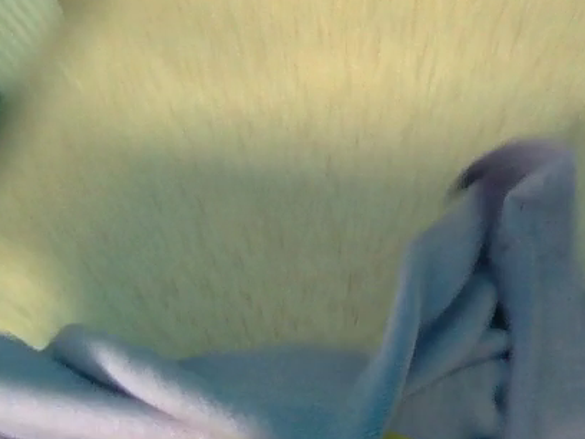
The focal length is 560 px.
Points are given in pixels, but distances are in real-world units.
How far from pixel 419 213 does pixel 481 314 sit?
92mm

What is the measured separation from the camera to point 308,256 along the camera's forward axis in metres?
0.328

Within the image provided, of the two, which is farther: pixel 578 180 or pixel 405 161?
pixel 405 161

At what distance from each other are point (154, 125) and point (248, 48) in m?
0.089

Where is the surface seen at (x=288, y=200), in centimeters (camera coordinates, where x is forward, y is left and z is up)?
(34.9, 0.2, 1.2)

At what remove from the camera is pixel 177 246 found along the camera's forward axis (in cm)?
36.7

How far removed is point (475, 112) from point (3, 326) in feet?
1.118

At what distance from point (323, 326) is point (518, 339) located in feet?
0.357

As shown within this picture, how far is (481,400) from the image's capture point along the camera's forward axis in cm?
22.5

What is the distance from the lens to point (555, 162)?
277 mm

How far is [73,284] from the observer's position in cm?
38.7

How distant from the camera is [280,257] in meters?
0.335

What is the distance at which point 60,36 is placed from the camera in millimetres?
507

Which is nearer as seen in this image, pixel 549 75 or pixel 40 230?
pixel 549 75

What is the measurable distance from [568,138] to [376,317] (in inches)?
5.64

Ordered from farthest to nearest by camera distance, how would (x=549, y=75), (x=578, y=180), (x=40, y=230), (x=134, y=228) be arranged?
(x=40, y=230) → (x=134, y=228) → (x=549, y=75) → (x=578, y=180)

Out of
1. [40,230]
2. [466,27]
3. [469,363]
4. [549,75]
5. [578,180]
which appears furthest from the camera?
[40,230]

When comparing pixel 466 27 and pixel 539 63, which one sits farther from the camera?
pixel 466 27

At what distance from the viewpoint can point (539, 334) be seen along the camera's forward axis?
0.240 m

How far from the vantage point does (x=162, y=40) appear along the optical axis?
0.455 metres

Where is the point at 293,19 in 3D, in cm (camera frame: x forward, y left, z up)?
(41.2, -0.1, 14.3)

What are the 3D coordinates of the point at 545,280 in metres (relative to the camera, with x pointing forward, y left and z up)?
(0.254, -0.119, -0.029)

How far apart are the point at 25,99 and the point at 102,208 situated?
154 millimetres
